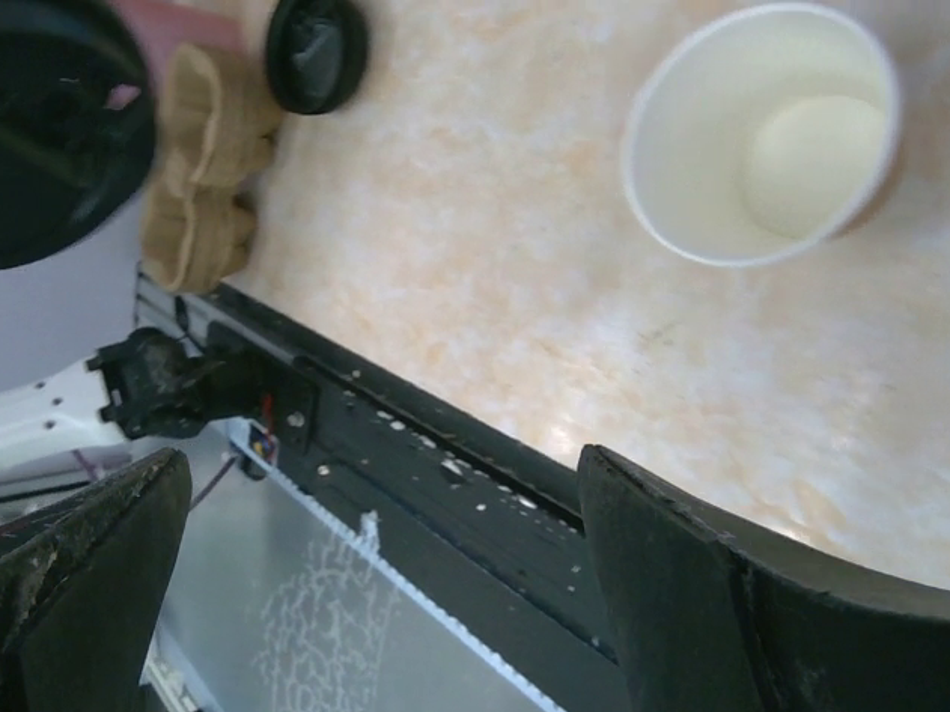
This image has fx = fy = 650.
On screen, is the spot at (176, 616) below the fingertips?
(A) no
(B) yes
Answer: B
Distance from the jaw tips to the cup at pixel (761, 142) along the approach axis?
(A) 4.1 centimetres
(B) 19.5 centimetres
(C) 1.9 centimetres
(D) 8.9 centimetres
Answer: B
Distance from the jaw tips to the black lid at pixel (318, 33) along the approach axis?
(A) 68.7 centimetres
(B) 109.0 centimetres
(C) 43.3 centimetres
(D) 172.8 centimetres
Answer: C
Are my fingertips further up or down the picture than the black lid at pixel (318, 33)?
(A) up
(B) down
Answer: B
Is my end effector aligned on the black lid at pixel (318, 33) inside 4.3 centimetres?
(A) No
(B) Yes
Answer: A
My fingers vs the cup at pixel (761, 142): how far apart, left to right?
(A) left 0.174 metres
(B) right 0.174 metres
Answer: B
